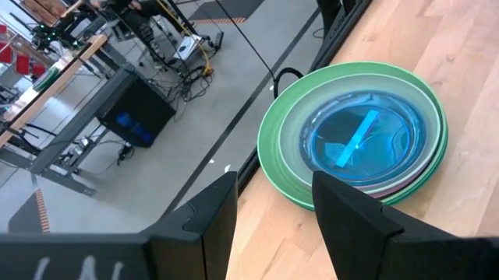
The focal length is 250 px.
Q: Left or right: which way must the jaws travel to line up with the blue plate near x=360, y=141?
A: right
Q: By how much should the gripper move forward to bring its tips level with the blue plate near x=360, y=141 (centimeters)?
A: 22.0
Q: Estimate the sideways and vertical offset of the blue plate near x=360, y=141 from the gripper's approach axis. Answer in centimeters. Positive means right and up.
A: [13.4, -5.9]
